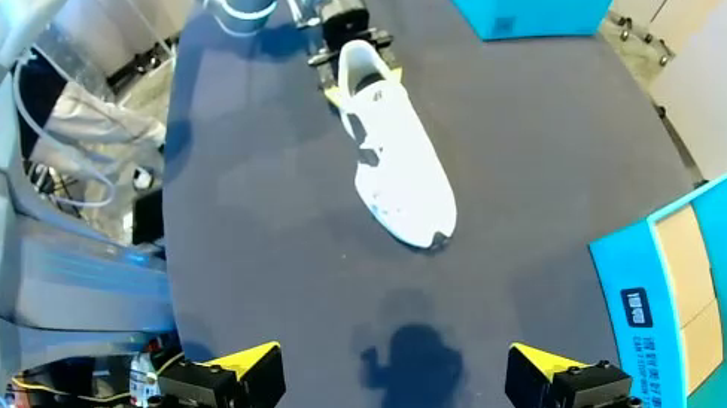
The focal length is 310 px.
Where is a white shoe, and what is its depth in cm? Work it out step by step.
Location: (402, 185)
Endpoints: (358, 160), (423, 131)
Size in the image = √((423 − 358)² + (160 − 131)²) = 71 px
Actual size ≈ 9.0 cm
Depth = focal length × actual size ÷ size in the image = 310 × 9.0 ÷ 71 = 39.3 cm
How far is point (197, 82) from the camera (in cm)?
50.7
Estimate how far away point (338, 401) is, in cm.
37.2
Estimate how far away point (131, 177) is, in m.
1.311
